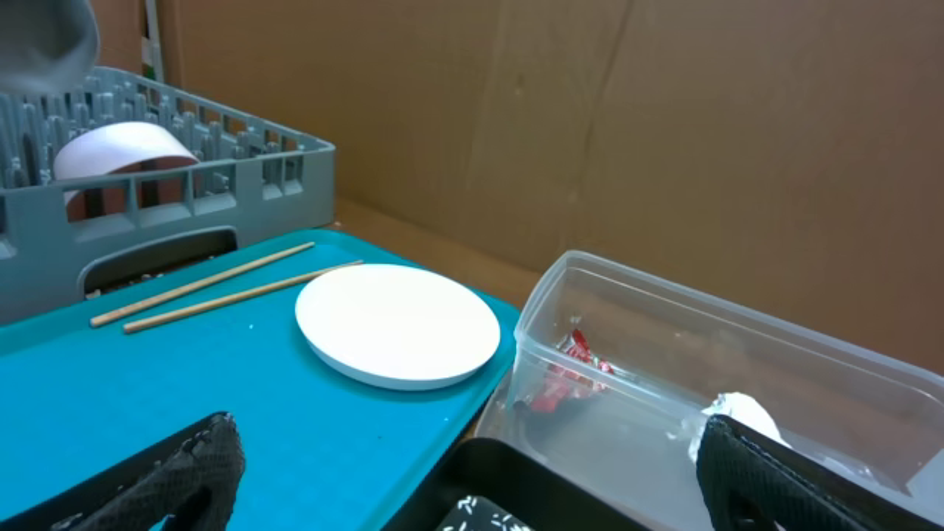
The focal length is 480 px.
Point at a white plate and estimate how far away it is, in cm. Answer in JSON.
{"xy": [398, 325], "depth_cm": 45.0}
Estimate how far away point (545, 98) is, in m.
0.580
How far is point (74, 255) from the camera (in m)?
0.380
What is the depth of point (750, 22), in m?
0.471
